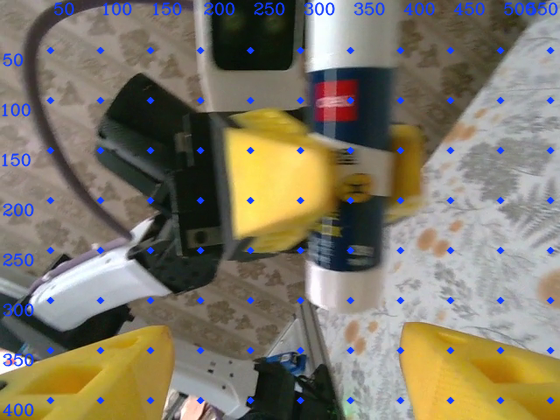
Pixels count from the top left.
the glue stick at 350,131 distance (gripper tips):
0.059 m
